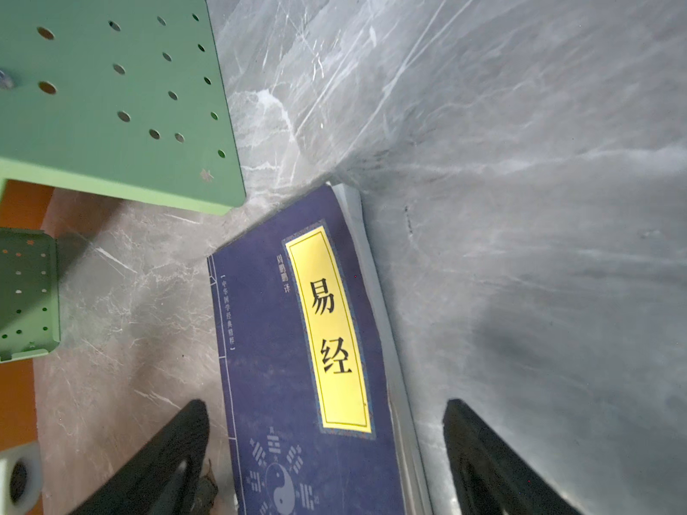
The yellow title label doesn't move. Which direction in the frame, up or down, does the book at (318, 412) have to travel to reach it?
Up.
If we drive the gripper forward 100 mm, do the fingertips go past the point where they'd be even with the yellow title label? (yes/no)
Yes.
